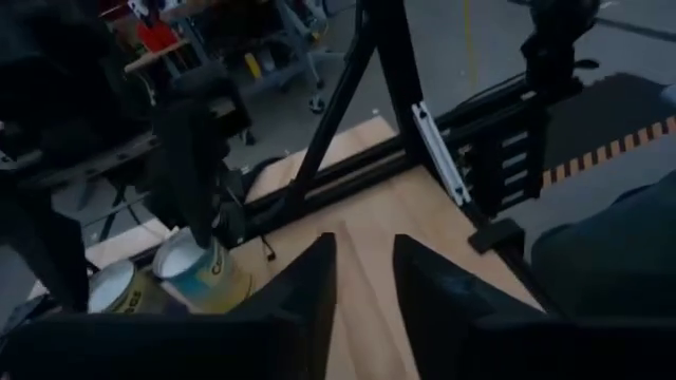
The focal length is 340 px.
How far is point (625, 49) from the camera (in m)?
2.201
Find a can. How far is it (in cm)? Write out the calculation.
Location: (203, 272)
Endpoints: (185, 295), (223, 248)
Size in pixels = √((223 − 185)² + (295 − 248)²) = 60 px
Physical size ≈ 6.0 cm
Distance from the camera = focal length × physical size ÷ size in pixels = 340 × 6.0 ÷ 60 = 34.0 cm
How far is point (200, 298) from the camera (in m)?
0.357
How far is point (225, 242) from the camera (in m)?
0.525
